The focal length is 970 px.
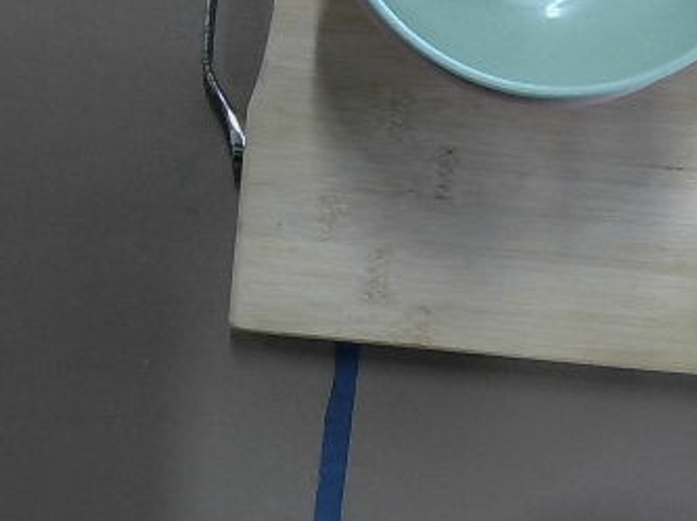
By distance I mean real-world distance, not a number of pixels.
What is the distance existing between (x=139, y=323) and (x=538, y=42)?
17.0 cm

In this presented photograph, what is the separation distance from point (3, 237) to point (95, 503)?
0.332 feet

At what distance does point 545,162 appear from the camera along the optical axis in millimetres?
344

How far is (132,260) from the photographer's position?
351mm

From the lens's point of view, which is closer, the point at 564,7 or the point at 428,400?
the point at 564,7

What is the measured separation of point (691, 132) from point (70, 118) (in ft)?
0.733

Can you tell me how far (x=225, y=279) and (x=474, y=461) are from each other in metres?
0.113

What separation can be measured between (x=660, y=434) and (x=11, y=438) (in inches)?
9.29

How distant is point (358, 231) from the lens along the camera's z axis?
0.342 meters

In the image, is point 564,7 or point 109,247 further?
point 109,247

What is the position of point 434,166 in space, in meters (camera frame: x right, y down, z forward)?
(0.030, -0.033, 0.342)

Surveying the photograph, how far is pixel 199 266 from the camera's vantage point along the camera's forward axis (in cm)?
35.1

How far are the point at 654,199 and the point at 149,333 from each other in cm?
18.8

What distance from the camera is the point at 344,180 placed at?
1.121 feet

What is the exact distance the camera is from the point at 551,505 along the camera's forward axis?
355 millimetres

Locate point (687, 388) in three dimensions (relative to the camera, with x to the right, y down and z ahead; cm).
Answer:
(12.5, 4.7, 35.4)

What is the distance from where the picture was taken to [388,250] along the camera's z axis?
343 millimetres

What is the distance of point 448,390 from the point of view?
13.89 inches

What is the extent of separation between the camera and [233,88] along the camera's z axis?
35.0 cm

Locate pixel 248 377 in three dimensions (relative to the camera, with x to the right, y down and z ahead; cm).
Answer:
(-3.6, 4.2, 35.2)
